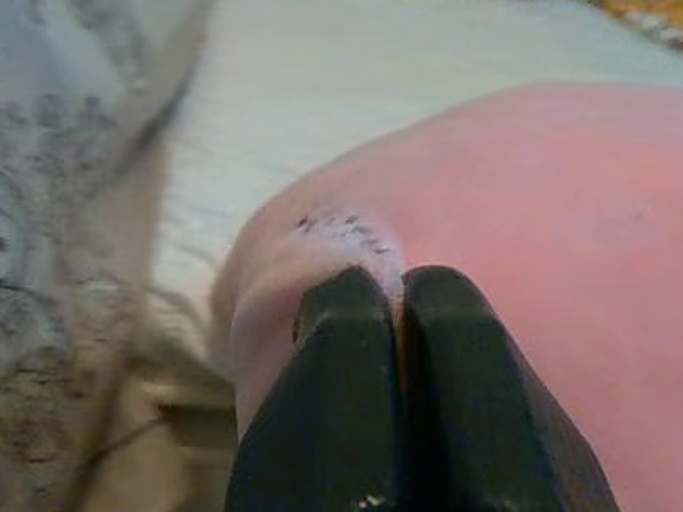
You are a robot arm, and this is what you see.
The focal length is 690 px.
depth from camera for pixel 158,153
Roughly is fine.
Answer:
0.63 m
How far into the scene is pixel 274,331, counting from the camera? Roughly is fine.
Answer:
0.10 m
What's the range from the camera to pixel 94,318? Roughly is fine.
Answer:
0.40 m
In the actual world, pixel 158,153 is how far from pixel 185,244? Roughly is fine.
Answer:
0.15 m
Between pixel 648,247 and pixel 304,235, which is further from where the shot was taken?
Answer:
Pixel 648,247
